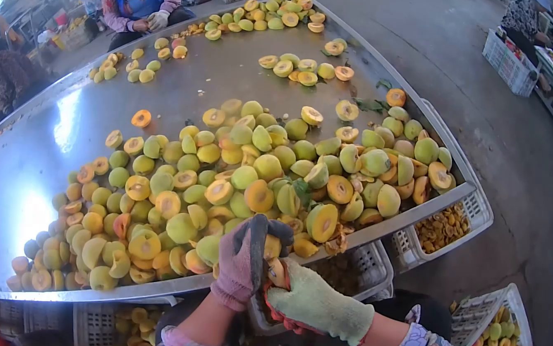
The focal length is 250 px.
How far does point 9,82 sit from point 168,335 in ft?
5.64

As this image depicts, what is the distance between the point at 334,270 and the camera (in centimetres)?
76.1

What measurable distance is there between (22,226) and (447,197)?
114.4 cm

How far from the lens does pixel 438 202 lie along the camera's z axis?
1.396 feet

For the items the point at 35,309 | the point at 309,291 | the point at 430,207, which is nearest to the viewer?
the point at 309,291

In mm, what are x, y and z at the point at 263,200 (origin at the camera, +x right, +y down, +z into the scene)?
(-23, 48, 445)

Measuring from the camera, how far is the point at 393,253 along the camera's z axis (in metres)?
0.72

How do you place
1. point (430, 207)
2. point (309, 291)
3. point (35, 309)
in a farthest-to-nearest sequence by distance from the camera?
point (35, 309), point (430, 207), point (309, 291)

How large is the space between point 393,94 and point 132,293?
0.76 metres

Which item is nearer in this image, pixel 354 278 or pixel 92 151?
pixel 92 151

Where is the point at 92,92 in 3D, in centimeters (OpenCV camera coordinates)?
(-73.9, -34.5, 80.3)

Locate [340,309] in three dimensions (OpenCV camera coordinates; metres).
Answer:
(0.085, 0.160, 0.268)

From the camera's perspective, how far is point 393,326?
25.8cm

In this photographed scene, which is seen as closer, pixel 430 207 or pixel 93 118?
pixel 430 207

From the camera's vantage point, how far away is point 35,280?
357 mm

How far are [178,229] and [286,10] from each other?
2.976ft

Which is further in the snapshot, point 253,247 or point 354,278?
point 354,278

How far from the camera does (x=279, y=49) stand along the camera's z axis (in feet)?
2.65

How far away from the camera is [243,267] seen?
28.4 centimetres

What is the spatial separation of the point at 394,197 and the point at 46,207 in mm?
900

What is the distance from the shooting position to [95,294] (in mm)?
364

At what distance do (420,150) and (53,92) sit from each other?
149.6 cm

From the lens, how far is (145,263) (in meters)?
0.42
